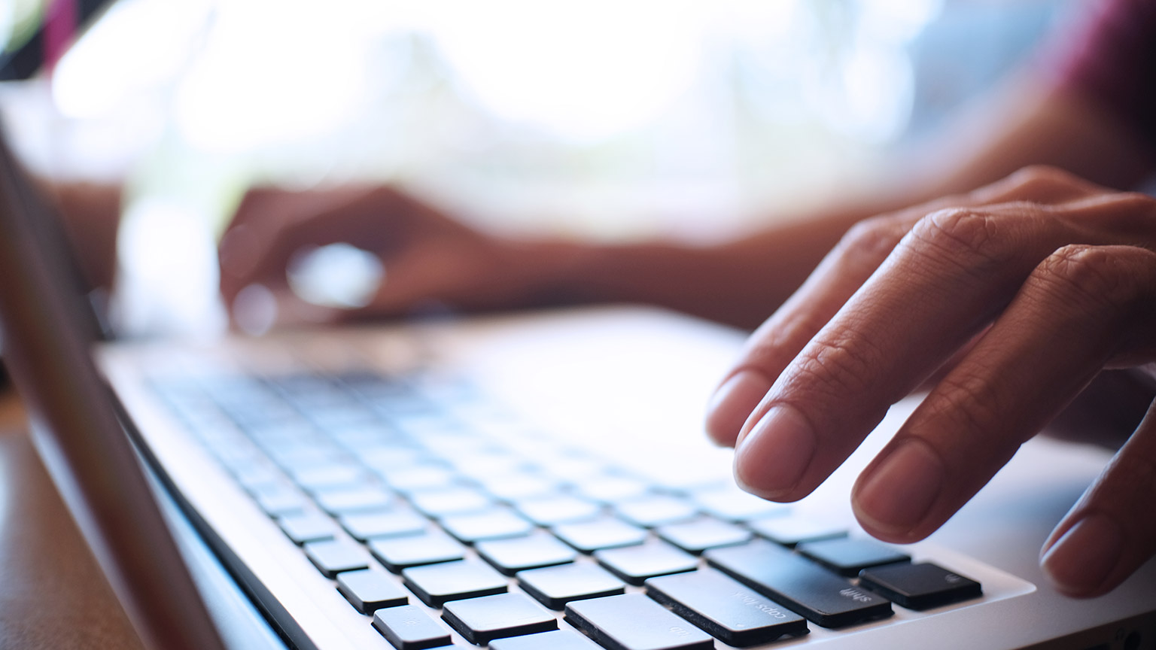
<question>quick q: pixel [986, 393] under 8 cm from the cam? Answer yes or no.</question>
<answer>no</answer>
<question>what depth is the black keycap near [799, 584] at</question>
<answer>18.6 cm</answer>
<question>distance from camera to pixel [1008, 235]?</question>
<answer>20.8 cm</answer>
